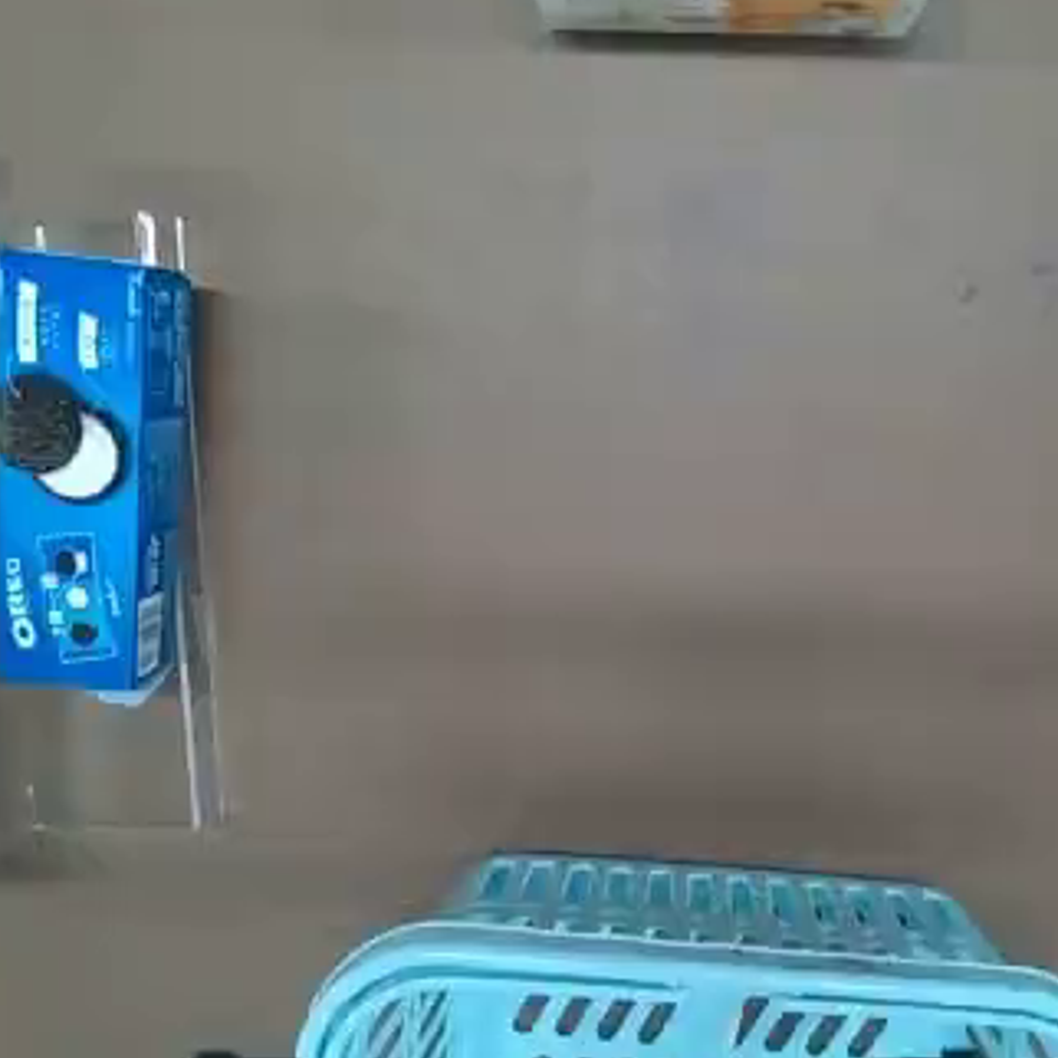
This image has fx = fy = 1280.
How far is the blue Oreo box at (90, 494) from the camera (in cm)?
51.9
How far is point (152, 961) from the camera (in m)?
0.656
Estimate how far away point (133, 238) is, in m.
0.571
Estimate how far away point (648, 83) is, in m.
0.554
